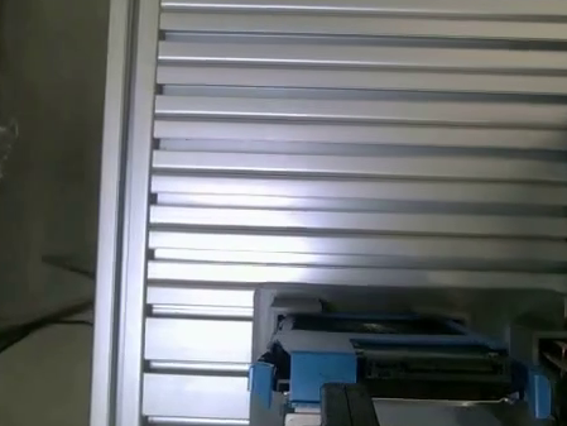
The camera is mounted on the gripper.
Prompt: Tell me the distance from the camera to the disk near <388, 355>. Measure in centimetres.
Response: 20.1 centimetres.

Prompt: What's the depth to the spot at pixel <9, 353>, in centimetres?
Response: 123.6 centimetres.

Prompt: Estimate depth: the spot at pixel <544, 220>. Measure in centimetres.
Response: 34.4 centimetres.

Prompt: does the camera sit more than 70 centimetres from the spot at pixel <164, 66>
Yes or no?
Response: No.

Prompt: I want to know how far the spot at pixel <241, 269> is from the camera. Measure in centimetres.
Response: 35.8 centimetres.

